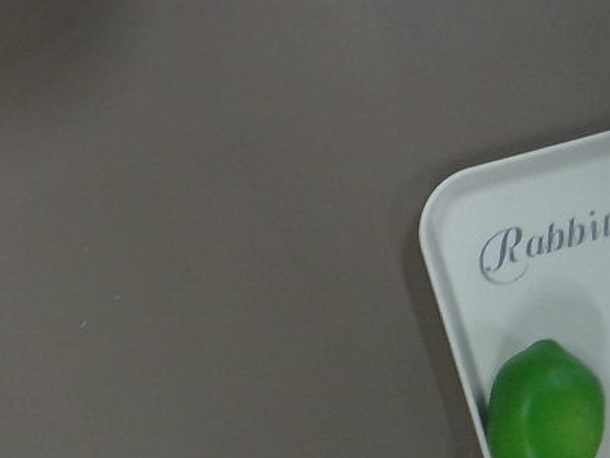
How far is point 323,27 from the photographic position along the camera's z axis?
374 mm

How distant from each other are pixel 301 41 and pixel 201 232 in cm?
11.5

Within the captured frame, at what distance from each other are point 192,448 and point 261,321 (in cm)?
7.3

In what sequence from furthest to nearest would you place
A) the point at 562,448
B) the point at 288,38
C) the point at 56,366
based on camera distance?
1. the point at 288,38
2. the point at 56,366
3. the point at 562,448

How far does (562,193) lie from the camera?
1.243 feet

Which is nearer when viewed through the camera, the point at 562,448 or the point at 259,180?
the point at 562,448

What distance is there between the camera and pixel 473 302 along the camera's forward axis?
370 millimetres

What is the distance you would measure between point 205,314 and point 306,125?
0.112 m

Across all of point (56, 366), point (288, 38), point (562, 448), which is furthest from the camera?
point (288, 38)

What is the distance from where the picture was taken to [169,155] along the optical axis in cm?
36.1

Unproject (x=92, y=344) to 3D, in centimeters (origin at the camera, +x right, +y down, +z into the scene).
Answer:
(-10.8, 5.9, 35.1)

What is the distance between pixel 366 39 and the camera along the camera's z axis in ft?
1.235

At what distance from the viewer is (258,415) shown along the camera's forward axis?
0.357 meters

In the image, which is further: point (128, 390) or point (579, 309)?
point (579, 309)

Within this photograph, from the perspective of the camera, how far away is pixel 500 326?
0.370 metres

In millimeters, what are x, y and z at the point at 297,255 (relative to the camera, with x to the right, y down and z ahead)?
(-4, 14, 365)

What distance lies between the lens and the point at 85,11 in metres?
0.362

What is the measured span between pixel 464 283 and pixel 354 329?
61 mm

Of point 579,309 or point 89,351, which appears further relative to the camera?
point 579,309

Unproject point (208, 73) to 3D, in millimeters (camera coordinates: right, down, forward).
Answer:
(-51, -82, 367)

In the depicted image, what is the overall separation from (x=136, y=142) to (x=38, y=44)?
0.241 ft

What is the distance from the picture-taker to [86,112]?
1.176 feet

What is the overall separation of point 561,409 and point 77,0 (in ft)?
1.021
